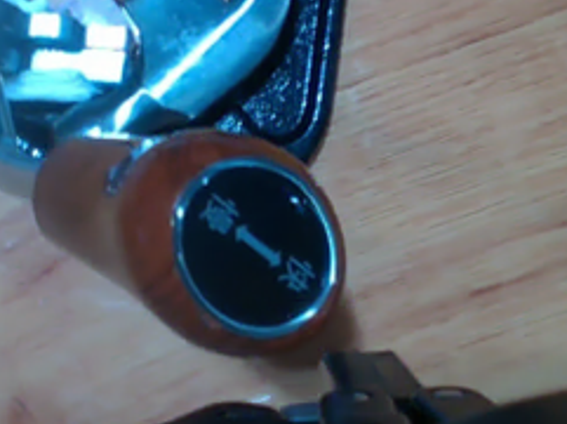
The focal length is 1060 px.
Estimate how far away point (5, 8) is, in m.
0.366
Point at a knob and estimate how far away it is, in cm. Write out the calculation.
Position in the image: (201, 236)
Opposite edges: (142, 300), (260, 139)
Size in pixels = sqrt((260 - 142)^2 + (300 - 139)^2) = 200 px
True size: about 3.8 cm
Distance = focal length * true size / size in pixels = 1060 * 3.8 / 200 = 20.1 cm
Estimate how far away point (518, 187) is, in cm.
42.0
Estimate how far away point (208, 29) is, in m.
0.384
